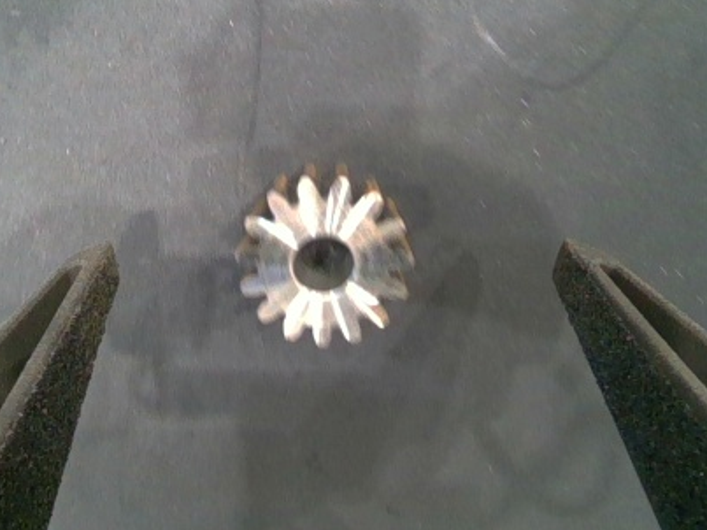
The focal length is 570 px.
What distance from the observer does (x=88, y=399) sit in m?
0.174

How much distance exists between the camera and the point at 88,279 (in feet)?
0.347

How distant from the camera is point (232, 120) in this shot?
150 millimetres

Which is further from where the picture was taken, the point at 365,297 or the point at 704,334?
the point at 365,297

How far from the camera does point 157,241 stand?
0.523ft

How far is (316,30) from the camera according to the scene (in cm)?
14.4

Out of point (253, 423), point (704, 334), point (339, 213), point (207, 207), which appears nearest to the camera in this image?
point (704, 334)

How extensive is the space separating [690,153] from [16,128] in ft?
0.587

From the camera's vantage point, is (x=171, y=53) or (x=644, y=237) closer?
(x=171, y=53)

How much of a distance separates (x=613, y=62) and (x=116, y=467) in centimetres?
18.9

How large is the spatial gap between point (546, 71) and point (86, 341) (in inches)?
4.96

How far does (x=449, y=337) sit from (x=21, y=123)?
0.445ft

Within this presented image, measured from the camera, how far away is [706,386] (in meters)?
0.095

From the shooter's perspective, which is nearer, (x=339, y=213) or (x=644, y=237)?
(x=339, y=213)

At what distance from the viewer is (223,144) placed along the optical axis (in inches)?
5.98

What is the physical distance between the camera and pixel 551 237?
0.164 m

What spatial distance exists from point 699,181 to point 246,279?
12.0 centimetres

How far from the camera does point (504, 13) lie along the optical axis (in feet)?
0.477

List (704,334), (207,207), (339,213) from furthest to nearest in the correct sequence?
(207,207) > (339,213) > (704,334)

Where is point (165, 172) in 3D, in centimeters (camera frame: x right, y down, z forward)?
(-5.2, -2.5, 15.3)

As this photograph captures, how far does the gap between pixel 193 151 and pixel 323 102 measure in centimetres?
3.7

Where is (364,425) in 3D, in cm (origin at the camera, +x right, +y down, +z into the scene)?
(0.3, 5.1, 18.1)

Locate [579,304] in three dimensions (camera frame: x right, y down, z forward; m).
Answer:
(0.046, 0.008, 0.124)
